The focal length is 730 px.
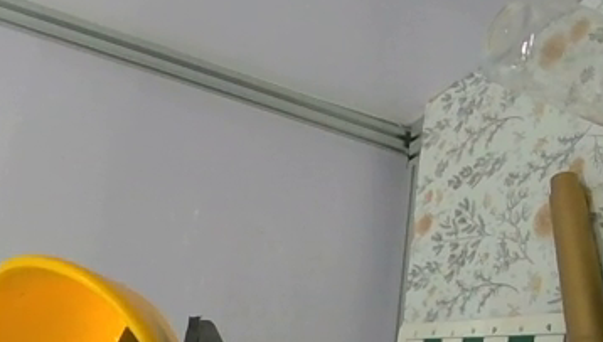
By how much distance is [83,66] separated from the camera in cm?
96.9

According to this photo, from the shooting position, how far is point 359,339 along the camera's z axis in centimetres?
102.9

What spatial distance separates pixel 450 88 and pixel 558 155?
0.261 m

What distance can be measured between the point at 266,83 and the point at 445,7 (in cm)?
28.1

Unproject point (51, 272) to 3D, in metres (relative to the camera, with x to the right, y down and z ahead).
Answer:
(-0.056, 0.022, 0.155)

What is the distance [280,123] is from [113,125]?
0.817 ft

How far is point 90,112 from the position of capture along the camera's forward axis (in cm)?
95.1

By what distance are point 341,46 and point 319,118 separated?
0.502ft

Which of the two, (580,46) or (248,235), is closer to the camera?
(580,46)

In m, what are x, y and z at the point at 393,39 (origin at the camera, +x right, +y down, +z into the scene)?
(0.107, -0.159, 0.953)

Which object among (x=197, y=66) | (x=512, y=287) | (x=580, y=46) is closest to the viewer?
(x=580, y=46)

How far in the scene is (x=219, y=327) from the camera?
939 mm

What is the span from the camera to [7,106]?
901 millimetres

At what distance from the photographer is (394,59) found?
988 millimetres

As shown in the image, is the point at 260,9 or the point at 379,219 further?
the point at 379,219

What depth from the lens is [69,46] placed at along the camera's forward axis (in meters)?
0.967

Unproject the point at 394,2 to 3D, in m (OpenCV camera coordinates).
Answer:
(0.101, -0.189, 0.884)

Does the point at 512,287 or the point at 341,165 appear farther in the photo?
the point at 341,165

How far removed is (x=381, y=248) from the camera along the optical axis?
3.586 feet

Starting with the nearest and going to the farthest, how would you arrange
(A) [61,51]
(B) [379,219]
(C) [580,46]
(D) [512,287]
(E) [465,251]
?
(C) [580,46]
(D) [512,287]
(E) [465,251]
(A) [61,51]
(B) [379,219]

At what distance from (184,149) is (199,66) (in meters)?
0.119

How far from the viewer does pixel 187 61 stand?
40.15 inches

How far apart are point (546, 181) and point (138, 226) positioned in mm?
481
